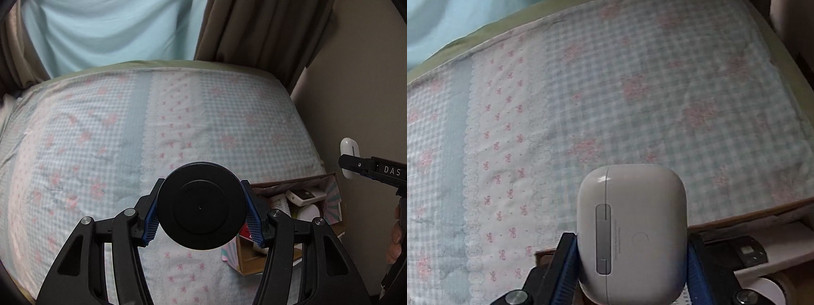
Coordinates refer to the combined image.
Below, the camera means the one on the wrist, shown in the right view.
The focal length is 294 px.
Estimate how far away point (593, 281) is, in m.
0.10
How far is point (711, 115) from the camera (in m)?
0.40
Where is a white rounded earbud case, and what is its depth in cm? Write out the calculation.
Position in the image: (632, 237)
Endpoints: (577, 236), (688, 236)
Apparent size = 688 − 577 = 111 px
Real size ≈ 4.1 cm
Distance from the camera = focal length × real size ÷ apparent size = 294 × 4.1 ÷ 111 = 10.9 cm
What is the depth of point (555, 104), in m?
0.47
